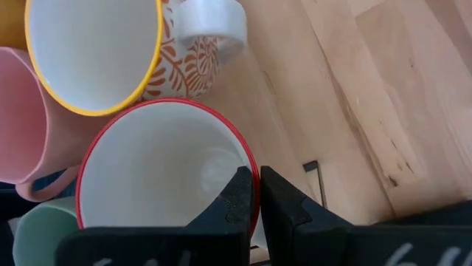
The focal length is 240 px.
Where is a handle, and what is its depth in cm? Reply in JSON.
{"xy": [210, 18], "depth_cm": 10.6}
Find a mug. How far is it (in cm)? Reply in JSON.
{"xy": [113, 49], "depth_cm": 14.1}
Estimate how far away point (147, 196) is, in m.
0.135
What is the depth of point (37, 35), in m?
0.128
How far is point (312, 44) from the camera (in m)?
0.315
